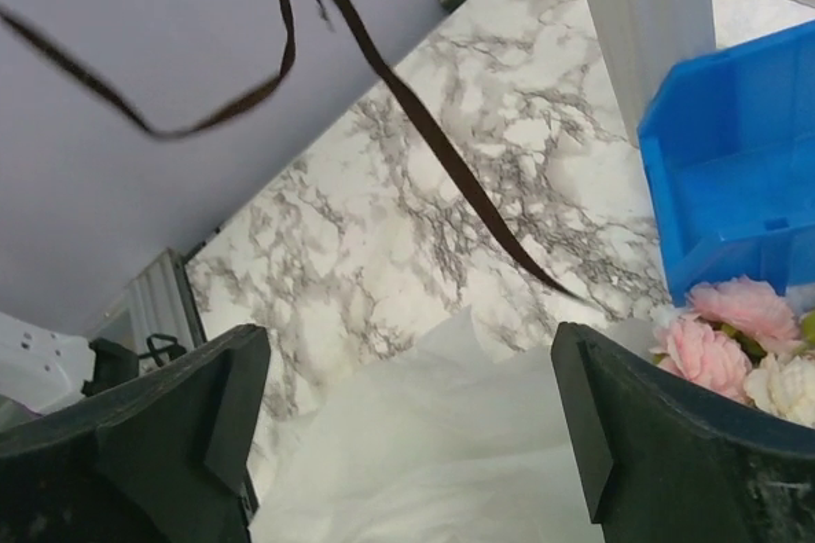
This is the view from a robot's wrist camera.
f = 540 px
Query: How much does the wrist need to advance for the fingertips to be even with the bouquet? I need it in m. Digits only.
Result: 0.111
Query: Sideways adjustment for the bouquet? I need it in m.
Result: right 0.213
Query: Should you shift left or right to be lined up with the pink flower located at [742, 303]?
Result: right
Query: I'd like the distance from the camera to the pink flower located at [742, 303]. I need it in m. Digits only.
Result: 0.350
